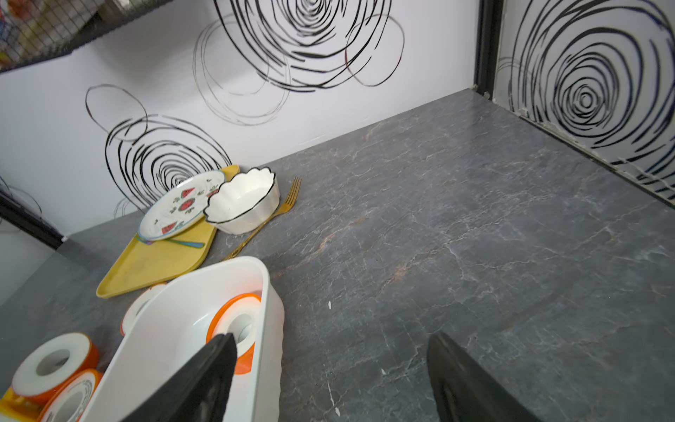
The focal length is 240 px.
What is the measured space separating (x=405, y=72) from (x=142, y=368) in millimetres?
617

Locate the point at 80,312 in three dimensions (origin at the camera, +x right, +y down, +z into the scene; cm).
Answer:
(-44.1, 16.7, 41.5)

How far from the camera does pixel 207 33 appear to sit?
1.498 ft

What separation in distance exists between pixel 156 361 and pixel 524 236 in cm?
41.6

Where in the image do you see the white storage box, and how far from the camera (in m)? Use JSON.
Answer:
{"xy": [175, 329], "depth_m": 0.288}

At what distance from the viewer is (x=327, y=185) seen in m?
0.427

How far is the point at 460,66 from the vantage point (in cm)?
50.4

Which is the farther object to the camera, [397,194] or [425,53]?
[425,53]

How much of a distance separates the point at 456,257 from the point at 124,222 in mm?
763

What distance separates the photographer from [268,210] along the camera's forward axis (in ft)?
1.319

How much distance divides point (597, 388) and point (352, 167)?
36.6 cm

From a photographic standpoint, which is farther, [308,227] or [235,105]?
[235,105]

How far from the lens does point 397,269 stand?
27.0 cm

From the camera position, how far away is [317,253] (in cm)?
32.6

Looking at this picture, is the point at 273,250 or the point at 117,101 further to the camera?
the point at 117,101

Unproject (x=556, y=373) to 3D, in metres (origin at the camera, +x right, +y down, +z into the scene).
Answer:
(0.164, 0.110, 0.171)

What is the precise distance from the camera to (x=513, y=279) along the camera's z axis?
0.223 meters

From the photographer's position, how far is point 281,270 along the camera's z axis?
325 millimetres
